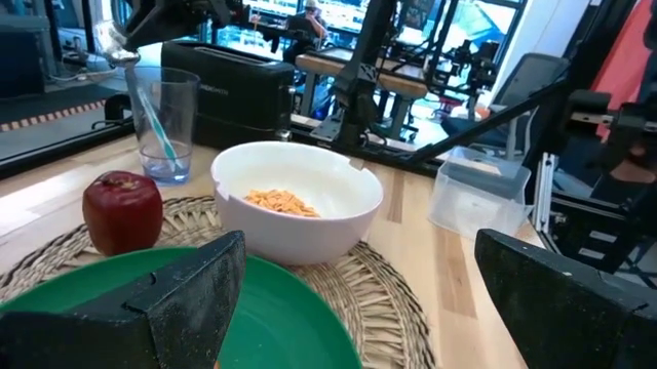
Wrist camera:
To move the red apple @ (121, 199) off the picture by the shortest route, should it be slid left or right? left
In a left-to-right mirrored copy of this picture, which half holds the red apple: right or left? right
